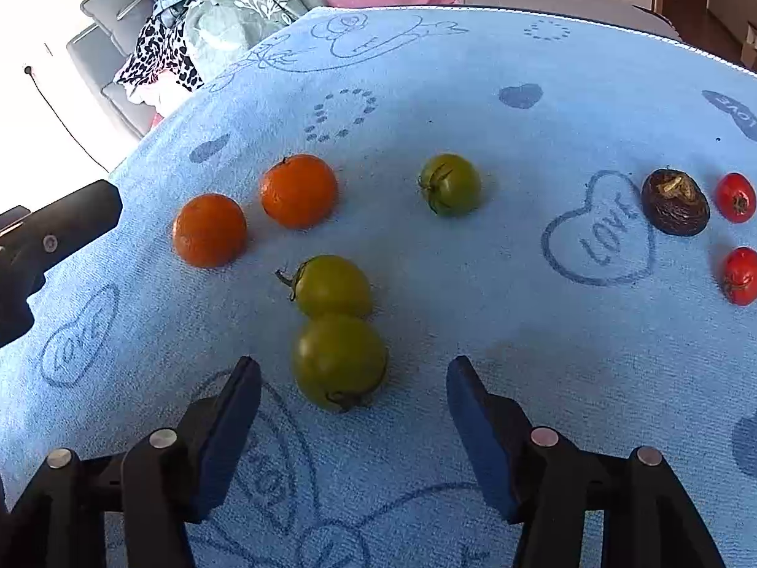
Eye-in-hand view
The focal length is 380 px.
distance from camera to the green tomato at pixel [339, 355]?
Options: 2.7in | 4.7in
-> 4.7in
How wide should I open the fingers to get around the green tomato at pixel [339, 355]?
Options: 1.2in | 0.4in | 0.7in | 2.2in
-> 1.2in
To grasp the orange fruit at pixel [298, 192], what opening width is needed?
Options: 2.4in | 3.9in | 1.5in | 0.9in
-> 1.5in
